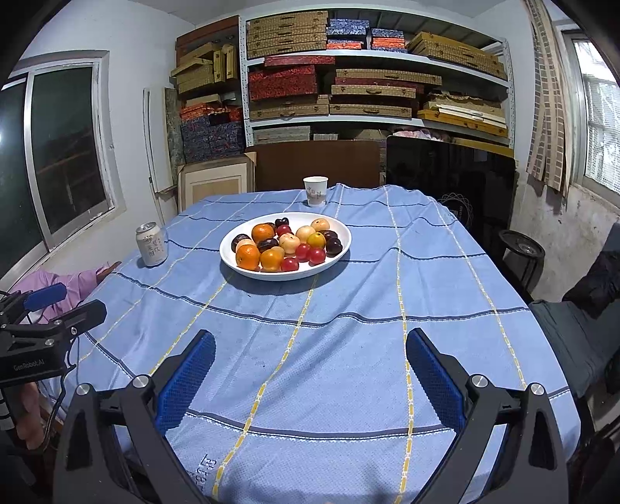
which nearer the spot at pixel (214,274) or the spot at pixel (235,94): spot at pixel (214,274)
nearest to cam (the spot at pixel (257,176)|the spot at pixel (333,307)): spot at pixel (333,307)
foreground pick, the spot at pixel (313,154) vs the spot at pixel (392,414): spot at pixel (392,414)
